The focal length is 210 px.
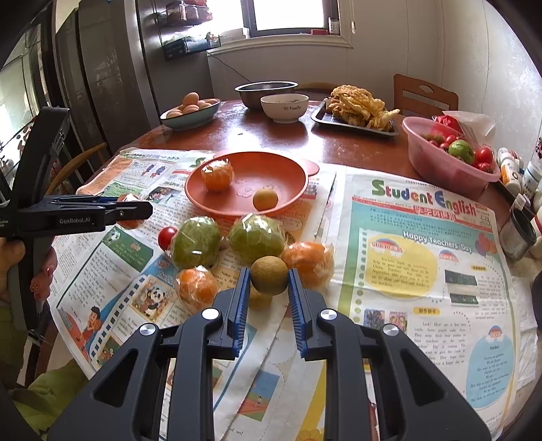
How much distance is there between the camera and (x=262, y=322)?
15.3cm

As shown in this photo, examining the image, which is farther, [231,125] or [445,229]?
[231,125]

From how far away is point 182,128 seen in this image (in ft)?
1.60

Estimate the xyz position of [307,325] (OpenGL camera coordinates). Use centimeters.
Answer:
(1.5, -4.0, -7.4)

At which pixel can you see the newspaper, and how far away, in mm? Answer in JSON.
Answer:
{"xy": [423, 271], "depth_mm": 163}

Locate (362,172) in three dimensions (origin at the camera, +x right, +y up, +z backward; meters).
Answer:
(0.135, 0.074, -0.272)

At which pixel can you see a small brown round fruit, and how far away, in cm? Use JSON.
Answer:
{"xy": [269, 275], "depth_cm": 11.5}

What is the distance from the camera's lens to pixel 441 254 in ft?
0.56

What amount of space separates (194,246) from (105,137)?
131.0 centimetres

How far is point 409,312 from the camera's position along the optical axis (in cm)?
14.0

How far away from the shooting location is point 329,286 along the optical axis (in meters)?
0.17

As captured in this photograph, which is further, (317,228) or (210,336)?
(317,228)

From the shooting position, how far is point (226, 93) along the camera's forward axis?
1178 millimetres

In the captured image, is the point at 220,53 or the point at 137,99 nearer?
the point at 137,99

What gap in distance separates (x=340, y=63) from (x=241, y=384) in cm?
139.1

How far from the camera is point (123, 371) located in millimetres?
45

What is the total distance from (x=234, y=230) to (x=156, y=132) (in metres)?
0.57

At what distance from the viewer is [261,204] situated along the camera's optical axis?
0.22 meters

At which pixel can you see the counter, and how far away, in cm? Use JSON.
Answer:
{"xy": [271, 136], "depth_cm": 39.9}
